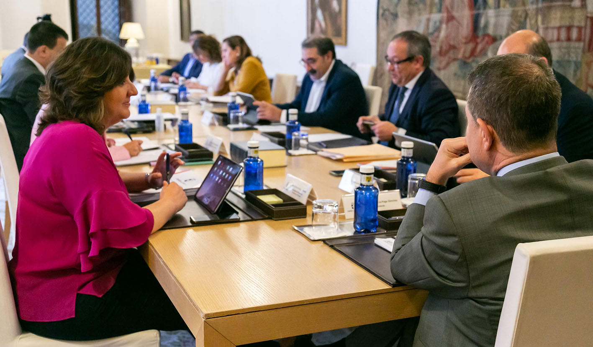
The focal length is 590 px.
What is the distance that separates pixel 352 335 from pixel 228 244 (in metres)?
0.44

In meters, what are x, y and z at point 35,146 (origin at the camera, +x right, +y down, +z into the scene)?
(-0.71, -0.07, 1.61)

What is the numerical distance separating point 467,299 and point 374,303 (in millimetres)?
206

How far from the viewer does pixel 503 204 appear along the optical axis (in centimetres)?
118

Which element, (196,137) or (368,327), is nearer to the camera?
(368,327)

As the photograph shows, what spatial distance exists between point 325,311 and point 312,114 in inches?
109

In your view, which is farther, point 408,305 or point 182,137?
point 182,137

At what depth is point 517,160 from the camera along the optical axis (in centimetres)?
124

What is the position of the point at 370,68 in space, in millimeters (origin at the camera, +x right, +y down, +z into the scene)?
(717, -1007, 5648)

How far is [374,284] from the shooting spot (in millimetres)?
1346

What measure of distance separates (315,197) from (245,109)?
2386mm

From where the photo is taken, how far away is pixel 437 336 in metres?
1.27

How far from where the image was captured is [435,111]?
10.5ft

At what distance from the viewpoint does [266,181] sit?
7.79 feet

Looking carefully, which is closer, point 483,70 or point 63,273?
point 483,70

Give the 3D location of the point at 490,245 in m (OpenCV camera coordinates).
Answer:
(0.39, 0.14, 1.17)

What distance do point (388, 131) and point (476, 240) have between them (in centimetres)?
215

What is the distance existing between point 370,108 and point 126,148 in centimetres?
193

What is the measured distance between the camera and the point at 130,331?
1652 millimetres

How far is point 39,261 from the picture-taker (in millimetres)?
1587

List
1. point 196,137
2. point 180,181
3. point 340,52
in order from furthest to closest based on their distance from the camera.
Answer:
point 340,52 > point 196,137 > point 180,181

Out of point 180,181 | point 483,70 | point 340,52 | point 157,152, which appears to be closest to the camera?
point 483,70

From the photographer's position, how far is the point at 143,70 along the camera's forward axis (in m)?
9.20
